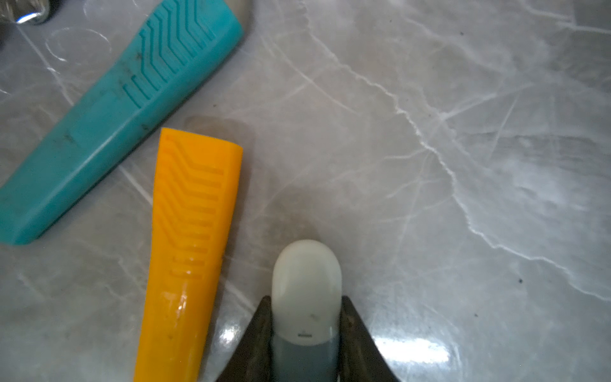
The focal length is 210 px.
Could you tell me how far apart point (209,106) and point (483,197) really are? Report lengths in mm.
136 mm.
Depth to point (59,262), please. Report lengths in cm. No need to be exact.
10 cm.
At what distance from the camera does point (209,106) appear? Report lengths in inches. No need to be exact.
4 in.
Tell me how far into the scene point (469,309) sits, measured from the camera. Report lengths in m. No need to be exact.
0.10 m.
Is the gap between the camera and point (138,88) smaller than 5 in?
Yes.
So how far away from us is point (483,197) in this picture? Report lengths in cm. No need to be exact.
10 cm.
